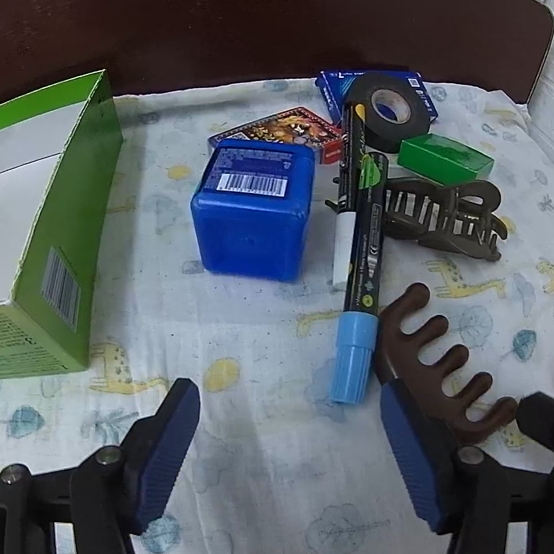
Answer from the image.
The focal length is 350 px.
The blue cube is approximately 51 mm in width.
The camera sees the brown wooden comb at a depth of 156 mm.
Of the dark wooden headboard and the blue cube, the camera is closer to the blue cube.
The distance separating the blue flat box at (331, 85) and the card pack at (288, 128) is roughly 68 mm.
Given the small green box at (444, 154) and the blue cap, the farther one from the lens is the small green box.
